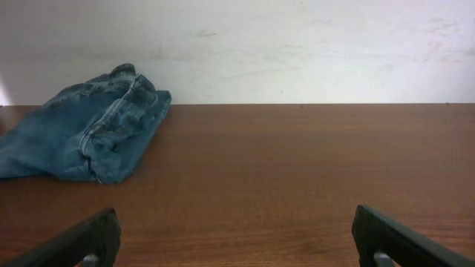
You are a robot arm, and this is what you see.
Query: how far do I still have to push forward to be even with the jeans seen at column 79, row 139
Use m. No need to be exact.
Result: 0.22
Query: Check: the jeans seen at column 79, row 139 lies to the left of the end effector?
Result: Yes
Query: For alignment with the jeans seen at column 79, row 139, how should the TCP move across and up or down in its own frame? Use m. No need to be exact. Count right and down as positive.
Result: -0.22, 0.08
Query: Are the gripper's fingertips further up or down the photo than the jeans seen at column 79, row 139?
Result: Down
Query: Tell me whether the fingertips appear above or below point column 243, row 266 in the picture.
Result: Above
